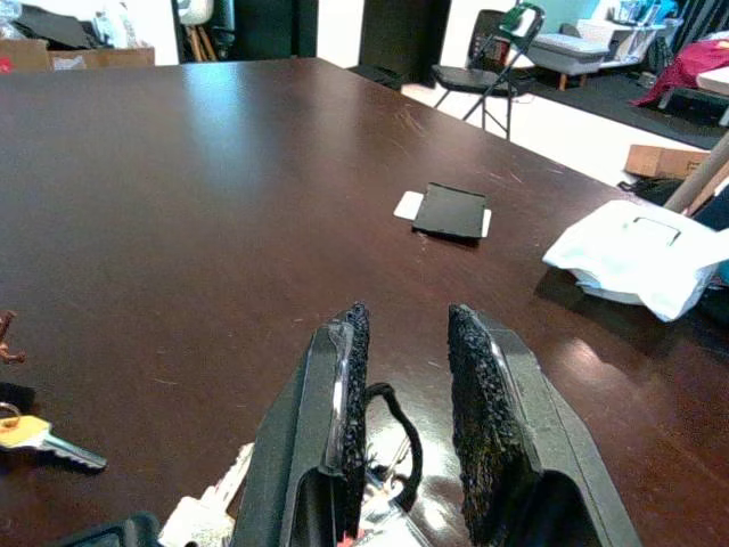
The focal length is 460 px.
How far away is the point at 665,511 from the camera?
234 millimetres

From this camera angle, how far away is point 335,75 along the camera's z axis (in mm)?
767

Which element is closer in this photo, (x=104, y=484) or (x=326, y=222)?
(x=104, y=484)

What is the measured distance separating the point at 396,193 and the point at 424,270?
12.0 centimetres

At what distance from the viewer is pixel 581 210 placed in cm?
47.5

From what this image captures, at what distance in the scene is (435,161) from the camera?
53.2 centimetres

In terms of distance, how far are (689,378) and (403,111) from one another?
489 millimetres

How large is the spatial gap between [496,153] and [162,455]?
489 millimetres

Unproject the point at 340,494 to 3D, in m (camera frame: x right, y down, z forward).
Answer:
(-0.003, 0.034, 0.068)

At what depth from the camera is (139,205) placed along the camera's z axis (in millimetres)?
395

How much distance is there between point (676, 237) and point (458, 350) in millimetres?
364

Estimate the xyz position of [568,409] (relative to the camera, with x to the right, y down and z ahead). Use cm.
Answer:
(3.3, 2.3, 7.3)

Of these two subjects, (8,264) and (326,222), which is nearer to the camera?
(8,264)

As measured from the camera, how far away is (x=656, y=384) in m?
0.304

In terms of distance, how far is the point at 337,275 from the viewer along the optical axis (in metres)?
0.360

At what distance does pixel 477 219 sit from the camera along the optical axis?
442mm

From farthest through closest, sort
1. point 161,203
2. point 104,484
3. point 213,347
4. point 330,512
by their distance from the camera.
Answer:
point 161,203 > point 213,347 > point 104,484 > point 330,512

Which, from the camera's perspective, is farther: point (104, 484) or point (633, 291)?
point (633, 291)

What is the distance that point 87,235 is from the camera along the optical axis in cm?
35.3

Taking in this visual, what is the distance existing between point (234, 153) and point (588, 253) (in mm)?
362

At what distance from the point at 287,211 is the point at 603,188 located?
13.92 inches

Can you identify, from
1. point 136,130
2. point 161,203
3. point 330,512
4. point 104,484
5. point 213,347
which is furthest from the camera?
point 136,130

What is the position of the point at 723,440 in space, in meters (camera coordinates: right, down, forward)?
(0.215, 0.104, 0.272)
